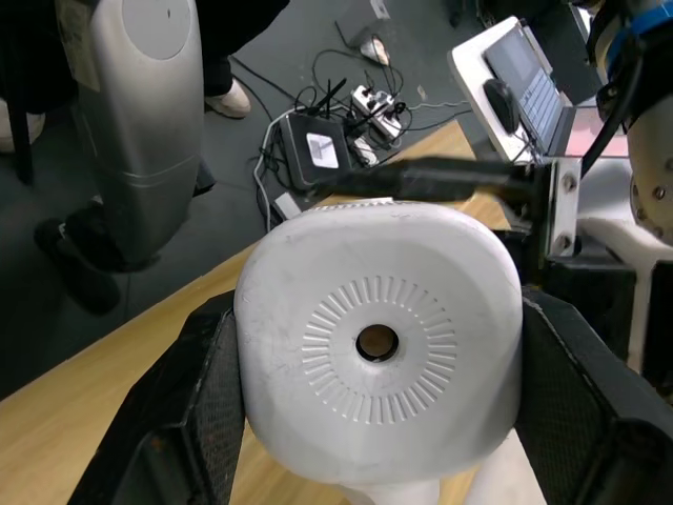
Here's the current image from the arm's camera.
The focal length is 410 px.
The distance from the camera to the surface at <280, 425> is 3 in.
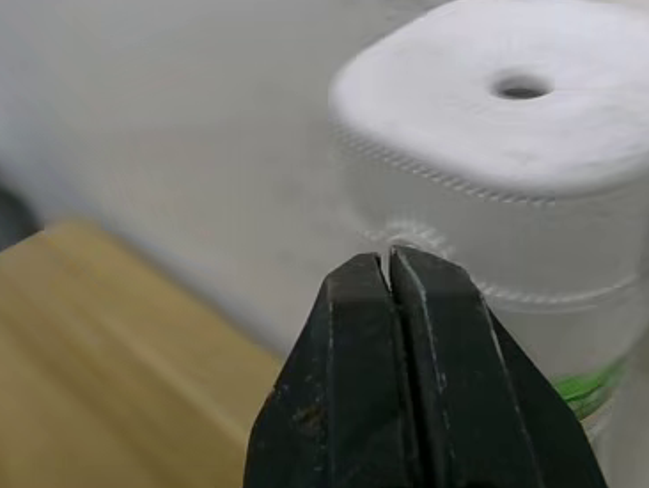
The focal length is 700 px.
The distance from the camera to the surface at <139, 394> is 18 in.
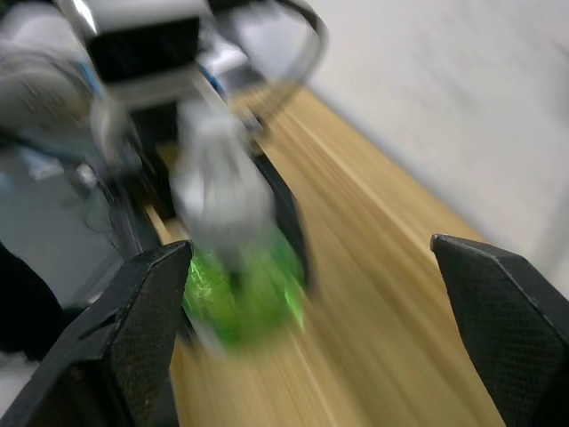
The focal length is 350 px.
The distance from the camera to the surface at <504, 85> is 11 in.
